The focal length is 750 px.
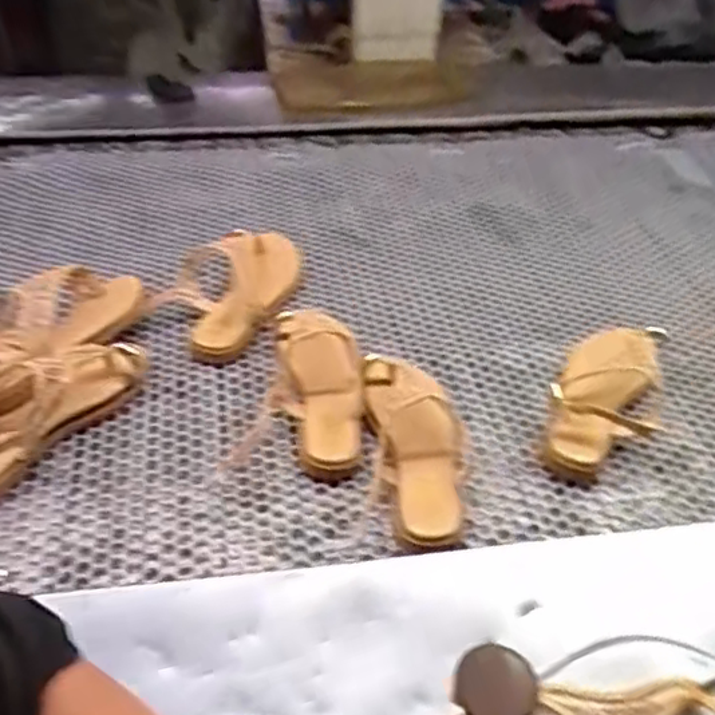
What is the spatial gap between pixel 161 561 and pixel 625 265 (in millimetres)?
679

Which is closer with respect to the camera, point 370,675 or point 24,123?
point 370,675

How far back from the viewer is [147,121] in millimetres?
1224

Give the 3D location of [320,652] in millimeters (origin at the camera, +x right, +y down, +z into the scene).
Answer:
(-25, 204, 519)

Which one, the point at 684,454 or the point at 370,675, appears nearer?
the point at 370,675

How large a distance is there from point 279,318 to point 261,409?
0.117 m

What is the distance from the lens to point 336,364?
2.435ft

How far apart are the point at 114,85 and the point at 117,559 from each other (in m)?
1.037

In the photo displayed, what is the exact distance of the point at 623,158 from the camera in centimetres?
128.0

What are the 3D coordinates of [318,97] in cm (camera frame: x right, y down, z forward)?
(-6.8, -44.6, 128.7)

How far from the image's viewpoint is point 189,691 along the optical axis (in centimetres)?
49.8

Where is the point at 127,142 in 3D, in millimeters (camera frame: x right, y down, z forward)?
(-378, -353, 1235)

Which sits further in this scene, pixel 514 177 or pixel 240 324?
pixel 514 177

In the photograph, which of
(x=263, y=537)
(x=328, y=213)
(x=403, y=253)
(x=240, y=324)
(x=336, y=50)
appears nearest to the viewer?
(x=263, y=537)

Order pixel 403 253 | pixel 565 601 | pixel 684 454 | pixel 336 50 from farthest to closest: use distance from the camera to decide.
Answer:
1. pixel 336 50
2. pixel 403 253
3. pixel 684 454
4. pixel 565 601

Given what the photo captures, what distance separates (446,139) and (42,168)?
2.158ft

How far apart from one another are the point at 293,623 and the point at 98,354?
1.138 ft

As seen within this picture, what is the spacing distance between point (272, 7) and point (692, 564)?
1.792 m

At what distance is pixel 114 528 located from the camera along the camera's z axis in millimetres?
625

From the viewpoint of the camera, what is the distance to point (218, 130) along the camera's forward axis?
1262 millimetres

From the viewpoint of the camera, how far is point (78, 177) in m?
1.104

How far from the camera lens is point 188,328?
0.821 meters

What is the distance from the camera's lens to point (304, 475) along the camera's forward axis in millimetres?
676
